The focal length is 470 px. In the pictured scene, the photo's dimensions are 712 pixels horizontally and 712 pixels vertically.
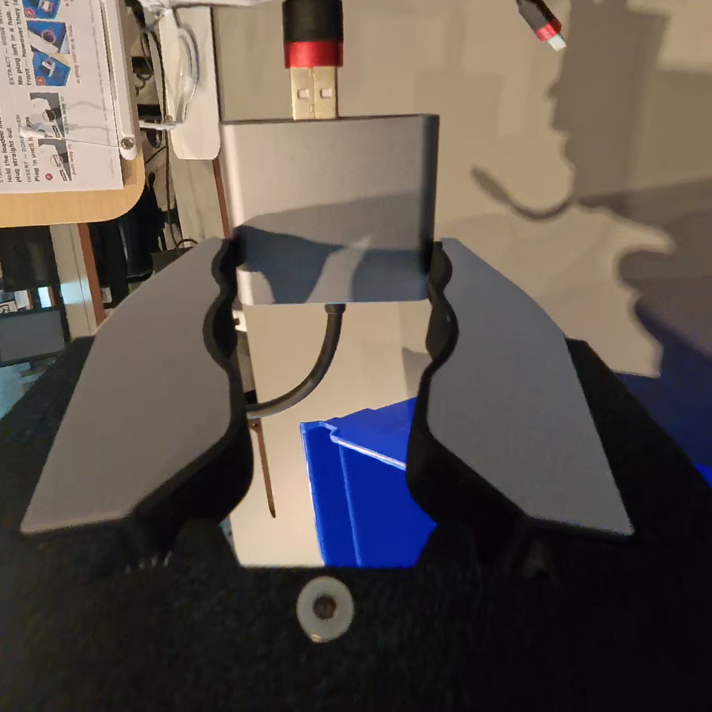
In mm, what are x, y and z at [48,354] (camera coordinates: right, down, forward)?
(-1468, -27, 2215)

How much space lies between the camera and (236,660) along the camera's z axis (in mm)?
50

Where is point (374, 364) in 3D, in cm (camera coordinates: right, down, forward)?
(1.4, 0.2, 41.3)

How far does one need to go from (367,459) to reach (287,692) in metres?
0.306

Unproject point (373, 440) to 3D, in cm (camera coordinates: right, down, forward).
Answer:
(0.9, 4.4, 28.1)

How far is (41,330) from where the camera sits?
2.205 m

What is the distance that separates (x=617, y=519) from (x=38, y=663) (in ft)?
0.219

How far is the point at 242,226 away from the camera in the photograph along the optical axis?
12.5 centimetres

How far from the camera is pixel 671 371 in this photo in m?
0.236

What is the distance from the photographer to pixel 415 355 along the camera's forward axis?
371 mm

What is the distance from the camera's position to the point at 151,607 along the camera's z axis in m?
0.053

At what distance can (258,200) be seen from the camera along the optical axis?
0.400ft

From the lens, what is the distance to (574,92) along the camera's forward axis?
22.3 centimetres

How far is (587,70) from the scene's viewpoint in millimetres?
215
